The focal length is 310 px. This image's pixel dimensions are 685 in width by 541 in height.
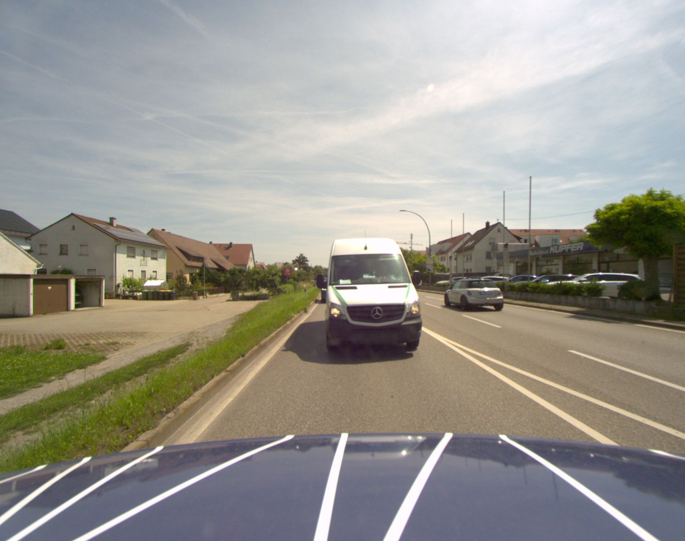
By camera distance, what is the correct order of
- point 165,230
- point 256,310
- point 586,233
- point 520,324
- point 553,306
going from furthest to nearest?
point 165,230 > point 256,310 > point 553,306 > point 586,233 > point 520,324

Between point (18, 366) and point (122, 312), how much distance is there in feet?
53.6

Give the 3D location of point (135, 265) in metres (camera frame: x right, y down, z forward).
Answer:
(-25.09, -0.52, 37.66)

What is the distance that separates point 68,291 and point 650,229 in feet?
102

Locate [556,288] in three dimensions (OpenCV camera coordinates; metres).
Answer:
(10.31, 0.89, 14.72)

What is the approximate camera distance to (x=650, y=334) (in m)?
7.92

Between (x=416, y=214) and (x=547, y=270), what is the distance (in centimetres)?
1822

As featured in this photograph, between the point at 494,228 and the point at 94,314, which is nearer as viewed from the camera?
the point at 94,314

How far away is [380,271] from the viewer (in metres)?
7.83

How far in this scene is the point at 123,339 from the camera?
11.0 meters

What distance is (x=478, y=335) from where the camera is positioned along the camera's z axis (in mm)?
8339

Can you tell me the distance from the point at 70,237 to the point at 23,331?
87.4ft

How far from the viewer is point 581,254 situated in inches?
1055

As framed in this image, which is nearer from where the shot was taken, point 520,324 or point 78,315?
point 520,324

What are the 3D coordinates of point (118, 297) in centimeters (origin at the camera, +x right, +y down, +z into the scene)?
(-2471, 305, 3426)

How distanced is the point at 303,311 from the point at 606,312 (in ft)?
39.3

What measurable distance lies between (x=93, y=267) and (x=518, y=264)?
4949 cm

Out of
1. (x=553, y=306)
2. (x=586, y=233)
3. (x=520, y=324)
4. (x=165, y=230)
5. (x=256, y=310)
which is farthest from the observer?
(x=165, y=230)

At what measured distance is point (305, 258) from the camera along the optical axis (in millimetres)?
77725

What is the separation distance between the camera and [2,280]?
60.4 ft

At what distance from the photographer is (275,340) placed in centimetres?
774

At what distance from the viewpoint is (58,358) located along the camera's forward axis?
8.41 meters

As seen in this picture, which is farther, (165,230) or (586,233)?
(165,230)
